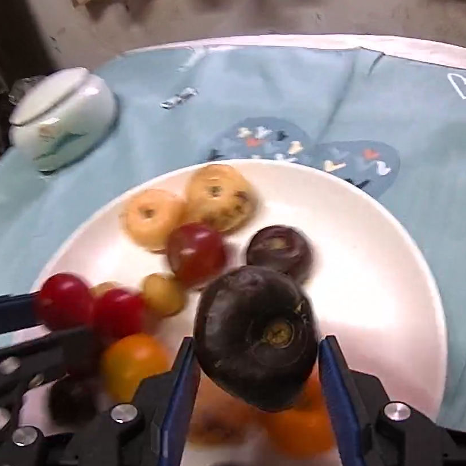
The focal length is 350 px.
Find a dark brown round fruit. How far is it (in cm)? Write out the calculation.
Location: (277, 247)
Endpoints: (251, 239), (311, 260)
Size in pixels = √((311 − 251)² + (260 − 239)²) = 64 px
True size ≈ 3.7 cm
Depth = focal length × true size ÷ size in pixels = 350 × 3.7 ÷ 64 = 20.2 cm
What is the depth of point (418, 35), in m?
0.69
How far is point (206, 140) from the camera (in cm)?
31.2
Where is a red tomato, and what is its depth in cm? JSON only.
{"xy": [65, 298], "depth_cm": 14.6}
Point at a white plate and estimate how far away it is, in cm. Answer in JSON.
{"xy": [372, 290], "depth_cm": 18.5}
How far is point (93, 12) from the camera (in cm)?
92.8
